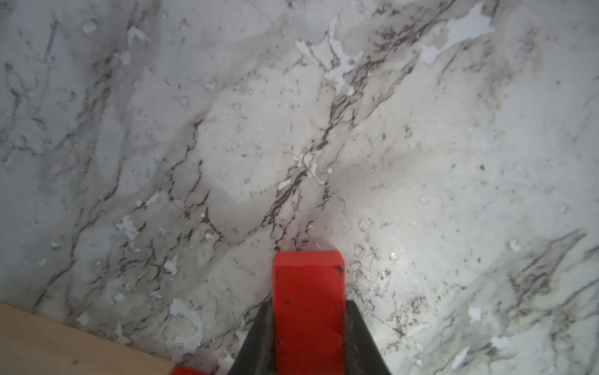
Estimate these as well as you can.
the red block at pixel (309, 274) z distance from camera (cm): 8
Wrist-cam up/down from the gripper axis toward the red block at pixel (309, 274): up
